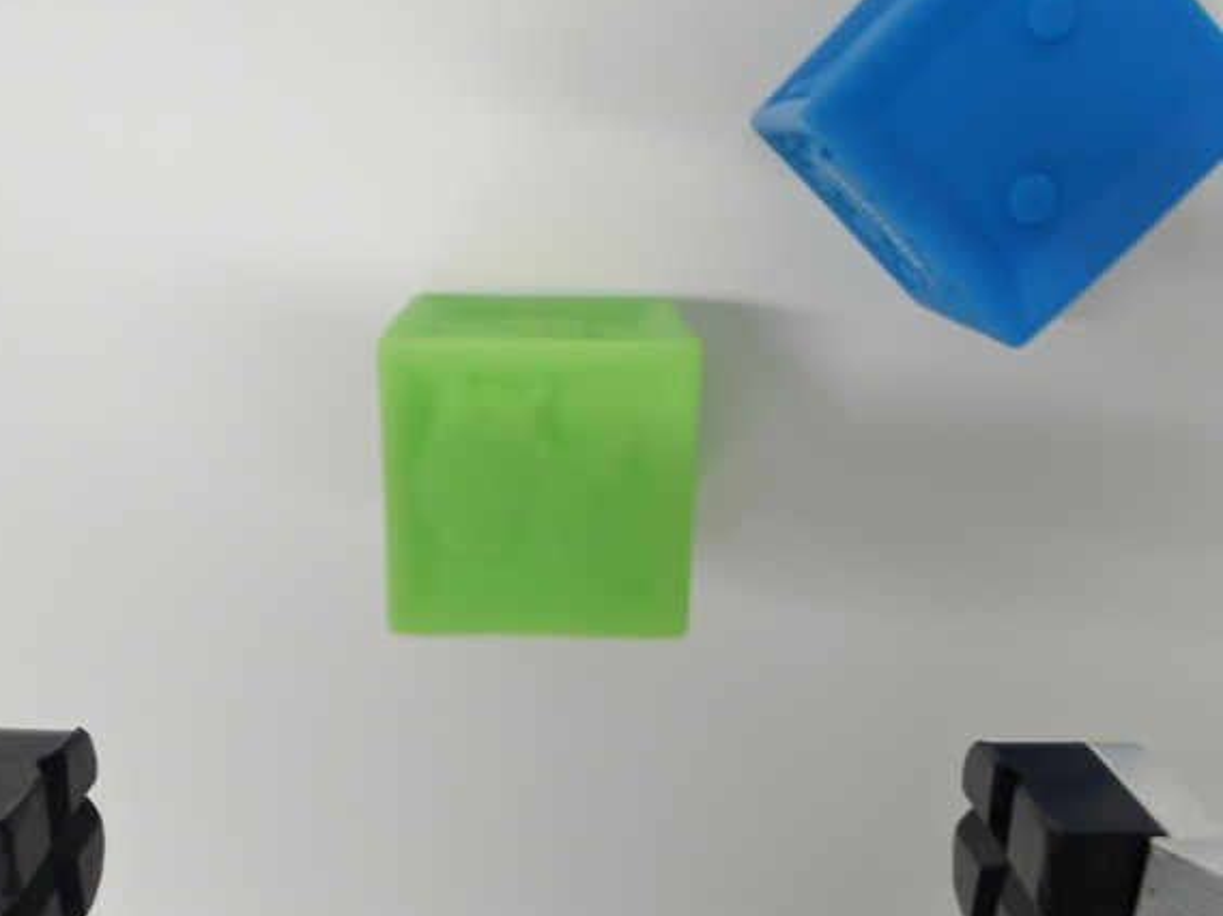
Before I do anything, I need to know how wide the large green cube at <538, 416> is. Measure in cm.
About 5.3 cm.
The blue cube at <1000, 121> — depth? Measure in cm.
Depth: 17.3 cm.
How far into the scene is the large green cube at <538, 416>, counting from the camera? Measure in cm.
Maybe 18.5 cm.
